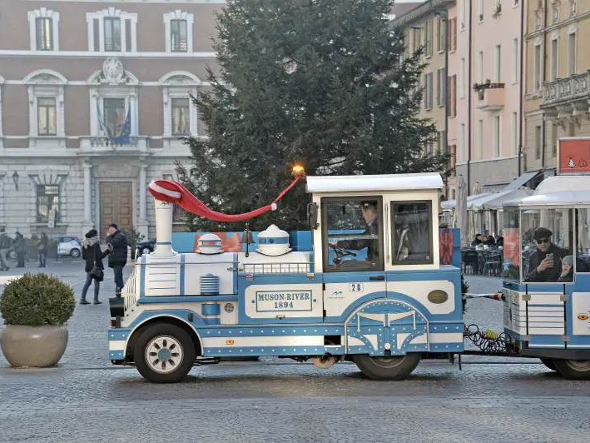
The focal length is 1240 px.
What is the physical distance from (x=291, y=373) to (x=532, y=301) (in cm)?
290

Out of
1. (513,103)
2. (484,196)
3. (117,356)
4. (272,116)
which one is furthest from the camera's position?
(513,103)

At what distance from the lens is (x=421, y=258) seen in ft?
44.7

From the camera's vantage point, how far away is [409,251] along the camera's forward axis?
1363 centimetres

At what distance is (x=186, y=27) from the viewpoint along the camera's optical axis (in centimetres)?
7417

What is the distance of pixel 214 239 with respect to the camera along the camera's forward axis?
1403cm

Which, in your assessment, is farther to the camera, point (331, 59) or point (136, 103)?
point (136, 103)

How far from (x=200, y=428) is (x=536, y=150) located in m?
44.4

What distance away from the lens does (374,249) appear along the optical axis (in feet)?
44.8

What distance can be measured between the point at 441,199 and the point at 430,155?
13.5 metres

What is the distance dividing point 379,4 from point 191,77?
4863 cm

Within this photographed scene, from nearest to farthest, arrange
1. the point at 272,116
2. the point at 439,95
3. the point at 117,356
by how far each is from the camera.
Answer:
the point at 117,356 → the point at 272,116 → the point at 439,95

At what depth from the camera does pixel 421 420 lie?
10.8m

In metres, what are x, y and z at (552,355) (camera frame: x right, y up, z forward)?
(2.82, -1.47, 13.64)

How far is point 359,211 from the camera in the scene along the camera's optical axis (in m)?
13.7

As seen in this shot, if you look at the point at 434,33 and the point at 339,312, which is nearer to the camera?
the point at 339,312

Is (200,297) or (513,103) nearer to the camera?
(200,297)

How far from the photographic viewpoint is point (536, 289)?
13.8 m

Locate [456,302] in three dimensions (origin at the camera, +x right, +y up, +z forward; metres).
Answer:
(1.76, -0.88, 13.55)

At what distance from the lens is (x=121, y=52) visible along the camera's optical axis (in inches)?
2914

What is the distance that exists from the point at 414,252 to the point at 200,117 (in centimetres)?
1526

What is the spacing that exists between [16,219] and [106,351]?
2255 inches

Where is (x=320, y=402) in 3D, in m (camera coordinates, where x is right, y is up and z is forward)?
(0.25, -1.73, 11.90)
